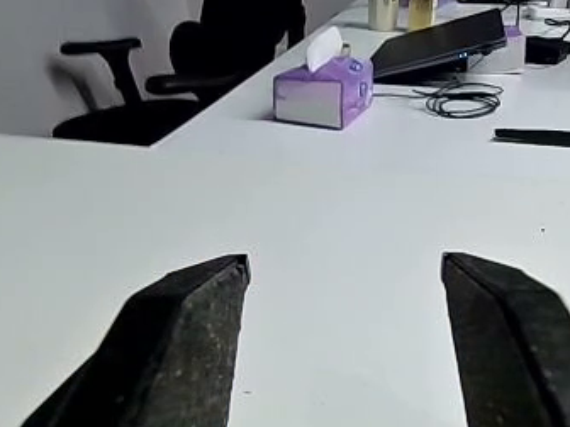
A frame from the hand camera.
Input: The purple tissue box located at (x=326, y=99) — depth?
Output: About 24.0 in.
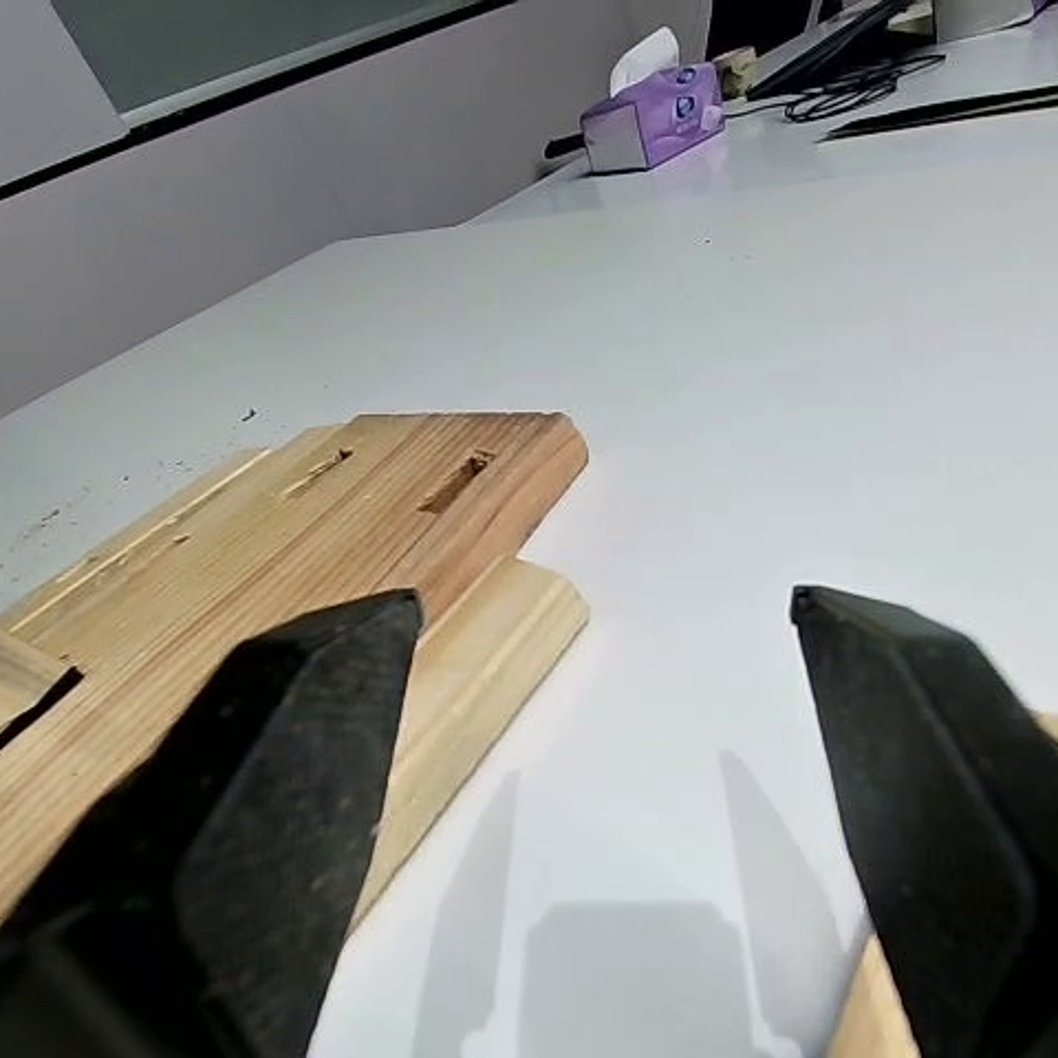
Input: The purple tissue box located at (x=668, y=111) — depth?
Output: About 26.2 in.
